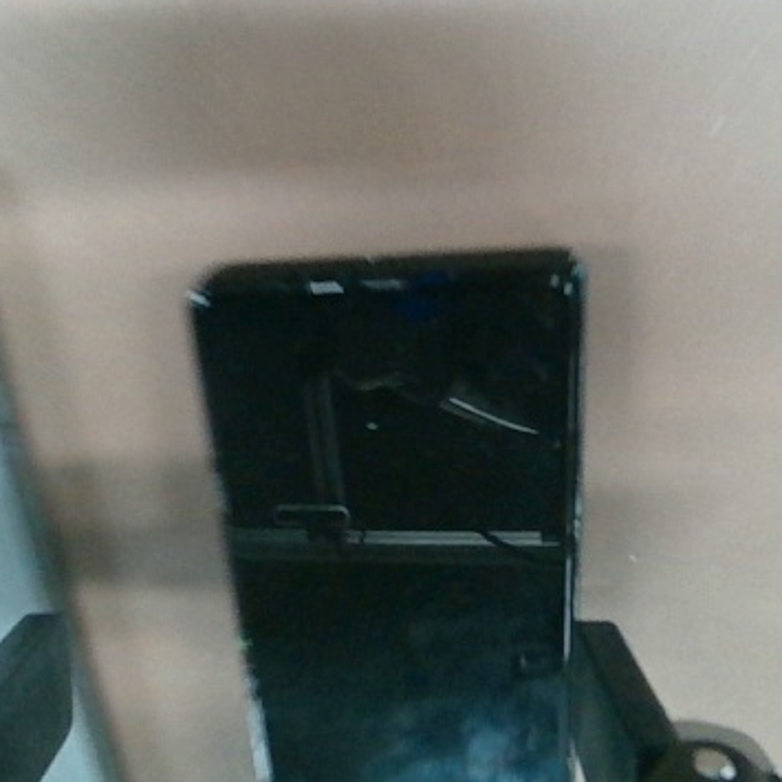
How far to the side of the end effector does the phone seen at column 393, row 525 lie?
About 1.2 cm to the right, I think.
